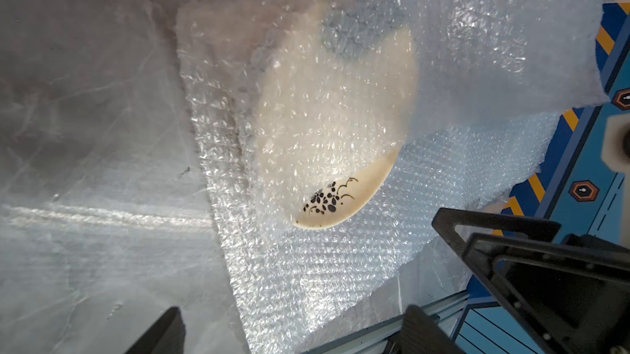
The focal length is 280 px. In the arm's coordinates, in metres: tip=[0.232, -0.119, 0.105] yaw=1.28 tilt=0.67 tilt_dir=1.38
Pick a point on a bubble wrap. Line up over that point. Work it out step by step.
Bubble wrap: pixel (436, 56)
Where the gripper would land: (197, 204)
Offset right in the image ≈ 0.184 m
Offset up in the image ≈ 0.069 m
Image right, in the arm's axes = (cos(yaw), sin(yaw)) = (cos(1.28), sin(1.28)) = (0.287, 0.958)
Image up, in the arm's axes = (-sin(yaw), cos(yaw)) = (-0.958, 0.287)
Move = offset right × image right + offset up × image up = 0.184 × (0.287, 0.958) + 0.069 × (-0.958, 0.287) = (-0.013, 0.196) m
Target = tip + move = (0.232, -0.119) + (-0.013, 0.196) = (0.219, 0.077) m
Distance to move = √((-0.013)² + 0.196²) = 0.196 m
Lined up before the move (within 0.02 m)? 0.196 ≥ 0.02, so no
